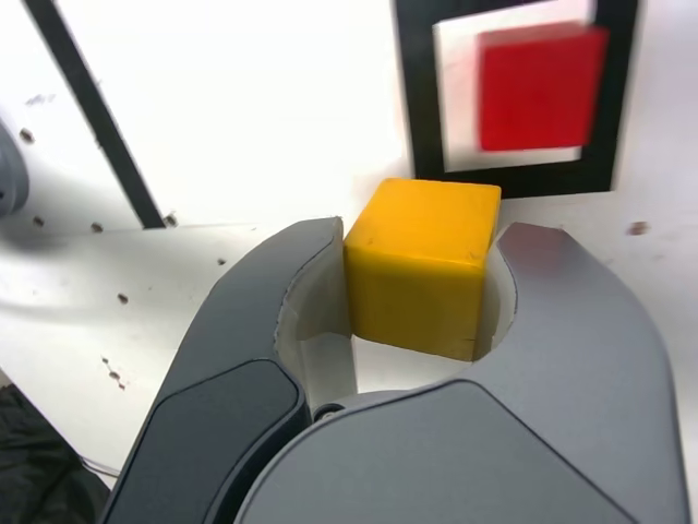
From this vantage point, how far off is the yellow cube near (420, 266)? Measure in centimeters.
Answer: Close to 11.2 centimeters.
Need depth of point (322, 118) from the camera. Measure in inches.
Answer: Point (322, 118) sits about 8.7 inches away.
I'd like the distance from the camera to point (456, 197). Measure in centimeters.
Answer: I'd estimate 13.3 centimeters.
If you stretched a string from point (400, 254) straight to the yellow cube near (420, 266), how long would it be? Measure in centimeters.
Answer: Best guess: 0.6 centimeters.
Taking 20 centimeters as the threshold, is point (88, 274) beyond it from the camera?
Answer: yes
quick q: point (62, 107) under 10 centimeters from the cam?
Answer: no
